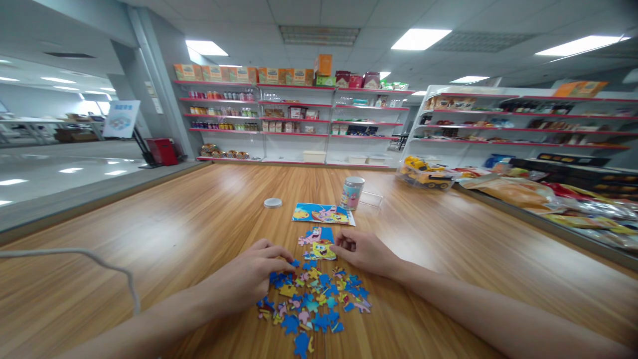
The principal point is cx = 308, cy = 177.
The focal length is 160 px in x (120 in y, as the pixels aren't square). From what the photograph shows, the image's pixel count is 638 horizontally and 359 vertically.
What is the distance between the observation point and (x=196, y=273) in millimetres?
258

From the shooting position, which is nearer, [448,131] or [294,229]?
[294,229]

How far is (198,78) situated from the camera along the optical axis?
224.7 cm

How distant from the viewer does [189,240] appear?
12.82 inches

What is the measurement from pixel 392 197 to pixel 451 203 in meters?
0.194

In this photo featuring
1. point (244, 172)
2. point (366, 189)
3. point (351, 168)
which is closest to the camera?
point (366, 189)

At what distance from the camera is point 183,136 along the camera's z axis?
2.734 metres

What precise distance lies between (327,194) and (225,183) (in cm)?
40.7

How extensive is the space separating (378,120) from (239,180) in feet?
8.879

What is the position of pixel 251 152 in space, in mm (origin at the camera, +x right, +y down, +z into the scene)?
(-1118, -656, 3056)

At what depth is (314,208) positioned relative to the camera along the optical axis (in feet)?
1.514

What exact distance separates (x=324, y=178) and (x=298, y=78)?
2.356 meters

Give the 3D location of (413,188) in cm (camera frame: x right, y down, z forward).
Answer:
(44.5, 6.6, 66.3)

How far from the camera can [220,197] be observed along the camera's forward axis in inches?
19.89

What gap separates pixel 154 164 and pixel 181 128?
956mm

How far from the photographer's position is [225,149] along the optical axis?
9.903 ft

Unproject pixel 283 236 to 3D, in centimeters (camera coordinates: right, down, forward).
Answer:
(-5.6, 17.5, 34.8)

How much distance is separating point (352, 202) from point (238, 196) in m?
0.368

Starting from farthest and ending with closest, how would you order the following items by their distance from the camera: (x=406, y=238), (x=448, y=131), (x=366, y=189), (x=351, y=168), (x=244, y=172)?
(x=448, y=131)
(x=351, y=168)
(x=244, y=172)
(x=366, y=189)
(x=406, y=238)

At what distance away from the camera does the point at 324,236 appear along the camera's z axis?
350 millimetres

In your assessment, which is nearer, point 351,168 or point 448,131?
point 351,168

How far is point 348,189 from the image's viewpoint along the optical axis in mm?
432
